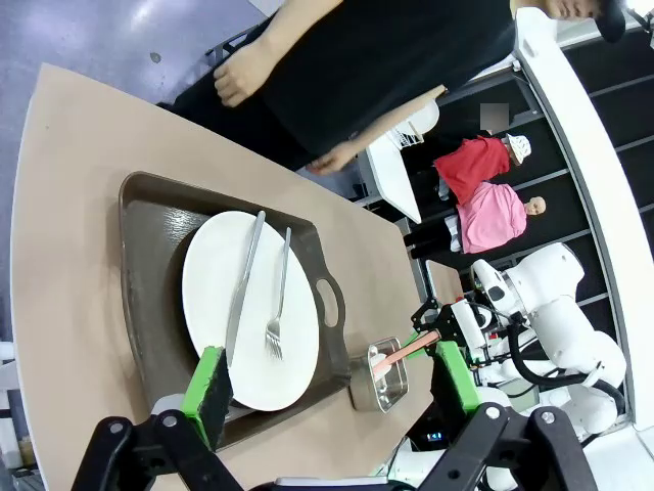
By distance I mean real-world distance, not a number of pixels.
Judging from the image, how far is the spot at (230, 288) from the spot at (114, 82)? No need to be exact.

Looks like 149 centimetres.

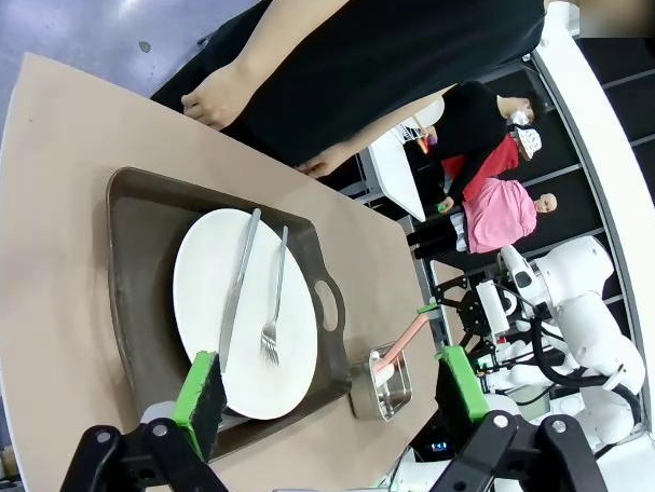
Judging from the image, how far is the spot at (33, 265) from the spot at (632, 53)? No need to be exact.

Looks like 488 centimetres.

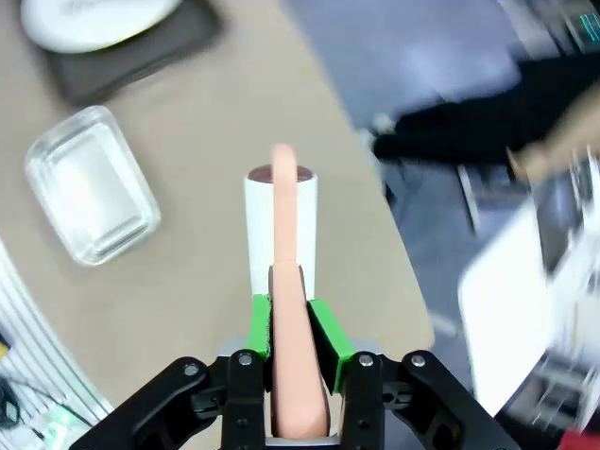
Judging from the image, how far is the spot at (514, 333) from the spot at (276, 61)? No need to be exact.

Looks like 95 centimetres.

